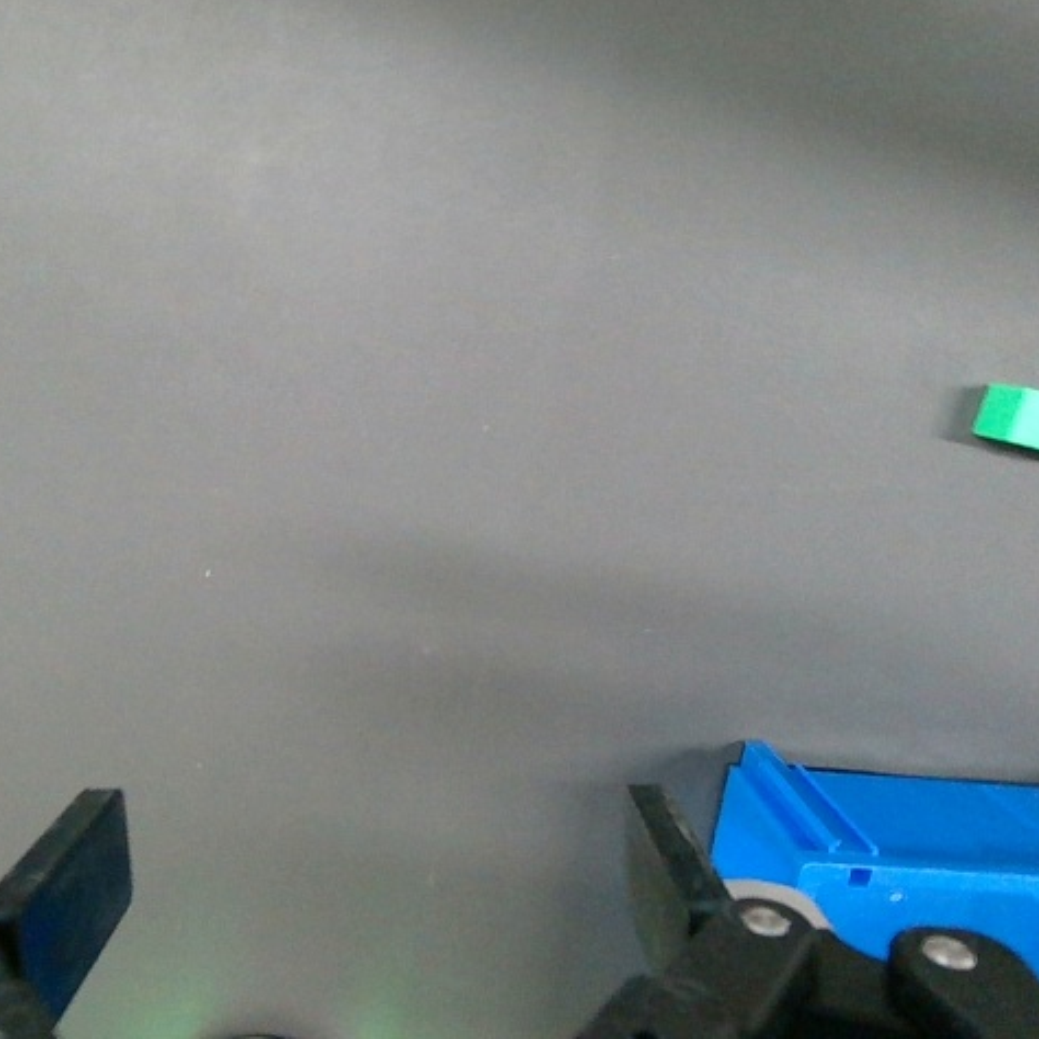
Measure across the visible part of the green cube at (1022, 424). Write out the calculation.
Physical size: about 3.8 cm
Edge pixels: (1017, 446), (1031, 388)
Apparent size = sqrt((1031 - 1017)^2 + (446 - 388)^2) = 60 px
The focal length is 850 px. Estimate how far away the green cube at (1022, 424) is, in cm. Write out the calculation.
Distance from the camera = focal length * physical size / apparent size = 850 * 3.8 / 60 = 53.8 cm
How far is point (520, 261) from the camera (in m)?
0.54
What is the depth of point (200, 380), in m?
0.54
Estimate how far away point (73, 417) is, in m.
0.55
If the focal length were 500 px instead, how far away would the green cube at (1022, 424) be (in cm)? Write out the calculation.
Distance from the camera = focal length * physical size / apparent size = 500 * 3.8 / 60 = 31.7 cm
